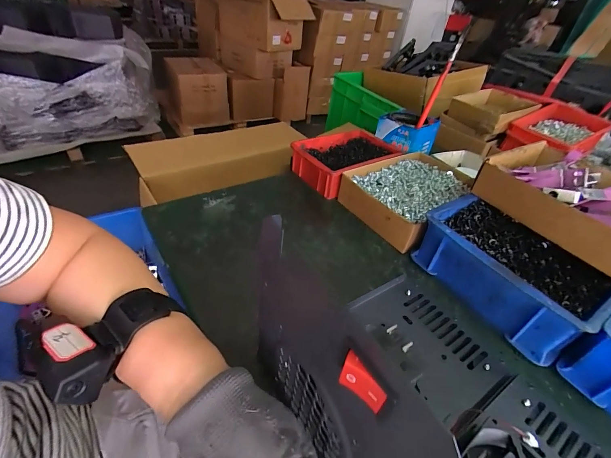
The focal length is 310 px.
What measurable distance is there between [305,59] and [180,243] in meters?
2.616

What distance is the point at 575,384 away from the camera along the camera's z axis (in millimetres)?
333

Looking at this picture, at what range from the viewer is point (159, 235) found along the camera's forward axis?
44.5 centimetres

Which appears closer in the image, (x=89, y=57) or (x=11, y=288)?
(x=11, y=288)

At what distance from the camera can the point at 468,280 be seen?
0.399m

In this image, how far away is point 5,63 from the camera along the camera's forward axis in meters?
1.784

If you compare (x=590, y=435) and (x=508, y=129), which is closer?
(x=590, y=435)

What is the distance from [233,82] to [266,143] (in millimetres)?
1825

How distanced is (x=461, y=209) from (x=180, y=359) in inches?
16.07

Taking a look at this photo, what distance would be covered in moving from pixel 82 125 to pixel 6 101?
371mm

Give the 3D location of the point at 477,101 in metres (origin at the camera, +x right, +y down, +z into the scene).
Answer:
(0.480, -0.355, 0.861)

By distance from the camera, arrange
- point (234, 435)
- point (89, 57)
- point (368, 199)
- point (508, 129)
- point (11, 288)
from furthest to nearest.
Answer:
1. point (89, 57)
2. point (508, 129)
3. point (368, 199)
4. point (11, 288)
5. point (234, 435)

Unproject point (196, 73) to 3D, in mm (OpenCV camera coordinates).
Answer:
(-853, -1218, 2421)

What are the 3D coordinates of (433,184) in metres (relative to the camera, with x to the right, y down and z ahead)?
(0.234, -0.081, 0.564)

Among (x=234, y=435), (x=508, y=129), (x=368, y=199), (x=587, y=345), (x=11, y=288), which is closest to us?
(x=234, y=435)

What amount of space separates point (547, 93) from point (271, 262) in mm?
852

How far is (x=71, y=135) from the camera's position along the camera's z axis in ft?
6.733

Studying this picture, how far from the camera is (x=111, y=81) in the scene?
2.003 metres

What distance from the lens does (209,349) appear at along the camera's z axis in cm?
23.5

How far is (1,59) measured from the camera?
1.802 metres

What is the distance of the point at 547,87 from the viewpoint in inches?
31.70

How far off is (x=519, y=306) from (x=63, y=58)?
267.5 cm

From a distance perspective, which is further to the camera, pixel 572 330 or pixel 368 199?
pixel 368 199
